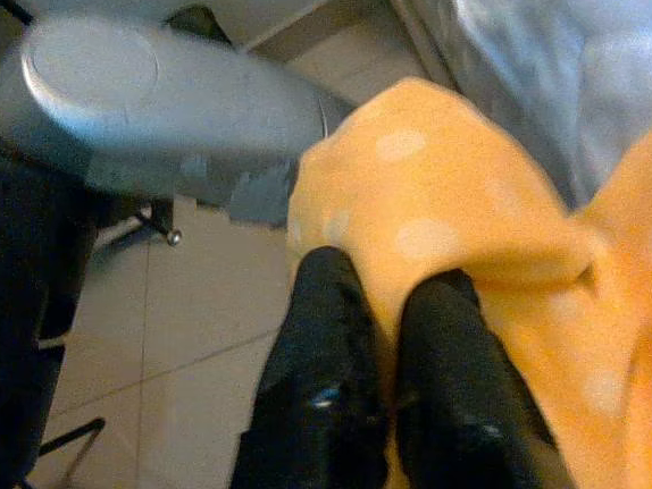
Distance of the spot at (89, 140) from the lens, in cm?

20.3 cm

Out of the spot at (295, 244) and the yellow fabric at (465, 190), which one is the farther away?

the spot at (295, 244)

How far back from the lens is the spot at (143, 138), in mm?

211 mm

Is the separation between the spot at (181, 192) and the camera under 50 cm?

yes

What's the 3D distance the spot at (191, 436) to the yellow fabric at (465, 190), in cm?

89.7 cm

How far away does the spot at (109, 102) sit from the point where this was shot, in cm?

20.2 cm

